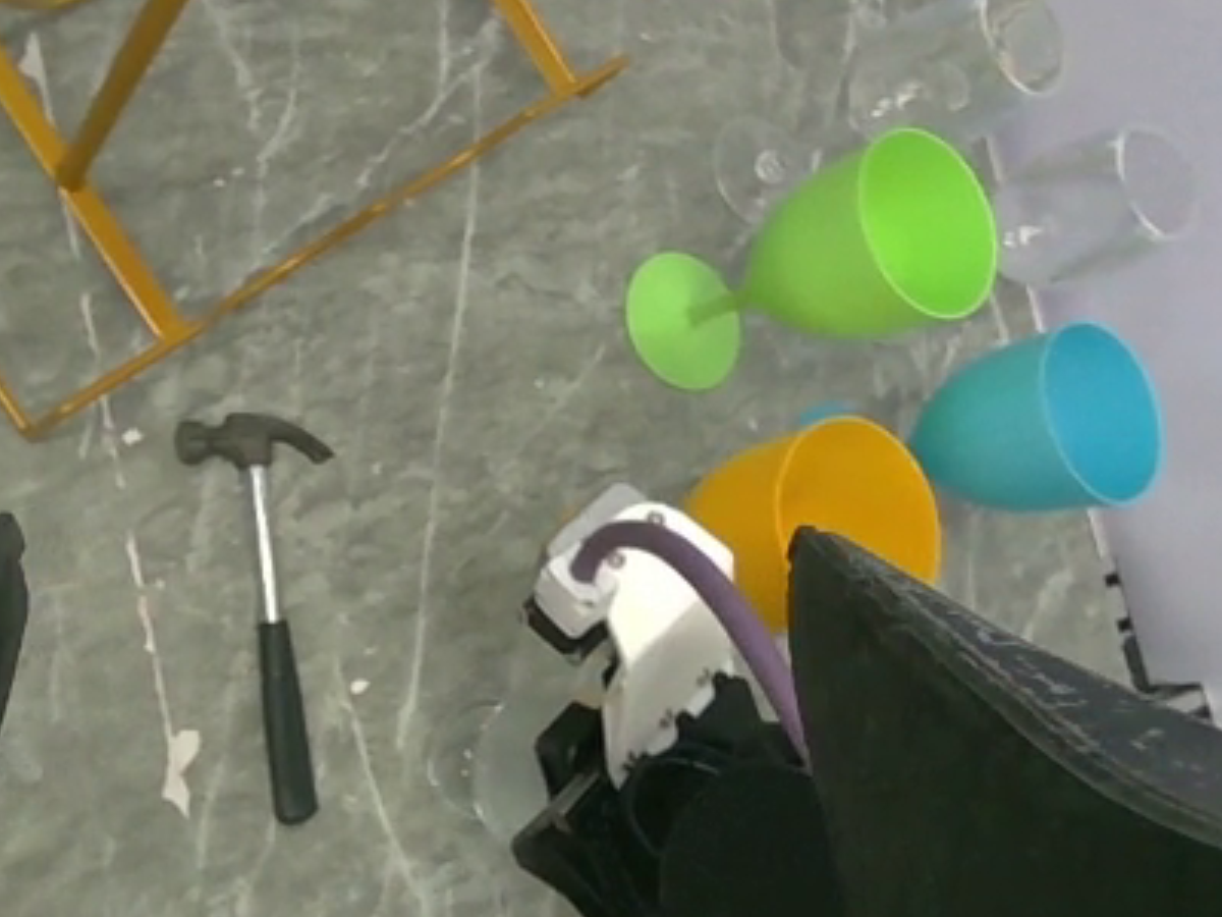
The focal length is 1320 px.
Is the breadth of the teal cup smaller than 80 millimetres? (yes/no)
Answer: No.
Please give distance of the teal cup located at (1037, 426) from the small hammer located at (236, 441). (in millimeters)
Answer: 346
